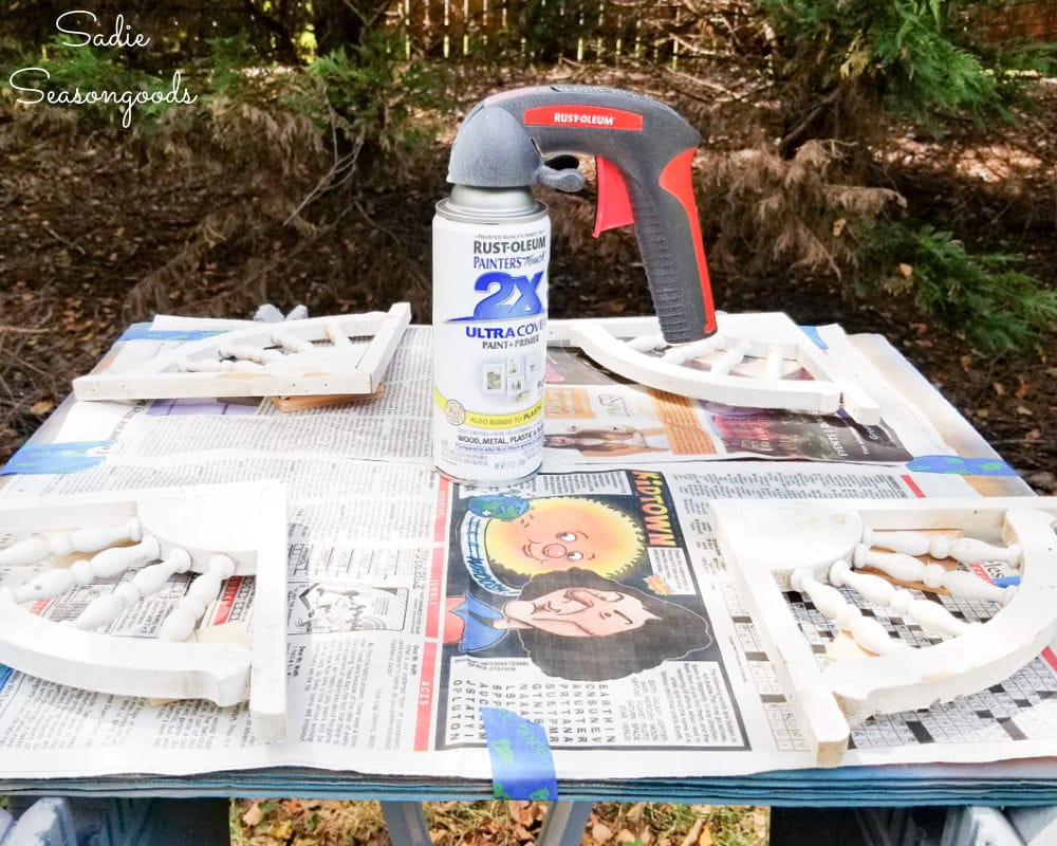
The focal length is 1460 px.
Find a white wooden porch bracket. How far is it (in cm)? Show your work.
Pixel: (266, 363)
Edges: (73, 388), (400, 337)
Apparent size = √((400 - 73)² + (388 - 337)²) = 331 px
Actual size ≈ 24.8 cm
Depth = focal length · actual size / apparent size = 1460 · 24.8 / 331 = 109.4 cm
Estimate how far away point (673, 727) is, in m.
0.75
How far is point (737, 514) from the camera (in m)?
0.88
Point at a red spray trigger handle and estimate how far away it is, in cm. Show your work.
Pixel: (624, 179)
Edges: (497, 94), (715, 312)
Apparent size = √((715 - 497)² + (312 - 94)²) = 308 px
Actual size ≈ 18.7 cm
Depth = focal length · actual size / apparent size = 1460 · 18.7 / 308 = 88.6 cm
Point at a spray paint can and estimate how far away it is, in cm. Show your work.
Pixel: (488, 333)
Edges: (486, 485), (490, 189)
Apparent size = √((490 - 486)² + (485 - 189)²) = 296 px
Actual size ≈ 18.0 cm
Depth = focal length · actual size / apparent size = 1460 · 18.0 / 296 = 88.8 cm
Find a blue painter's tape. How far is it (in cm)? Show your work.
Pixel: (961, 465)
Edges: (907, 463), (1016, 471)
Apparent size = √((1016 - 907)² + (471 - 463)²) = 109 px
Actual size ≈ 7.4 cm
Depth = focal length · actual size / apparent size = 1460 · 7.4 / 109 = 99.1 cm
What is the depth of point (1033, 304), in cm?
159.7
